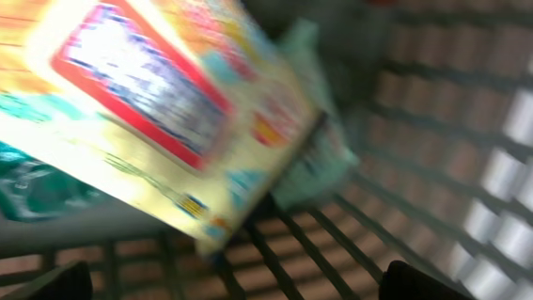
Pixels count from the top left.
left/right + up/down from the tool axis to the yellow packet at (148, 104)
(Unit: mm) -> Left 36 mm; up 39 mm.
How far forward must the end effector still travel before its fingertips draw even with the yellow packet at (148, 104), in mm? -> 61 mm.
